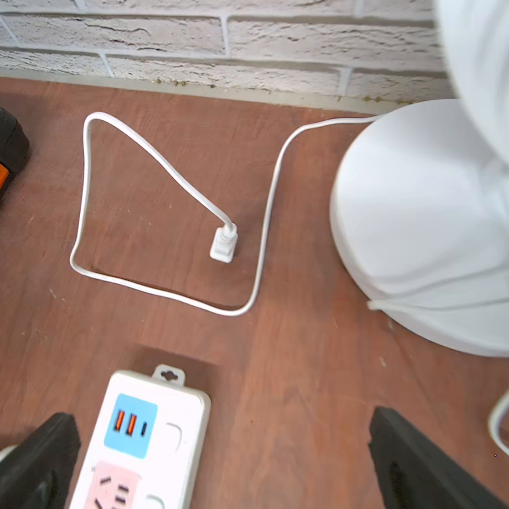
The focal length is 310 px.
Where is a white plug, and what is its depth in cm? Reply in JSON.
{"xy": [224, 243], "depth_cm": 26.6}
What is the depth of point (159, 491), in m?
0.21
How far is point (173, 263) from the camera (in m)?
0.30
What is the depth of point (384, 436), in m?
0.09
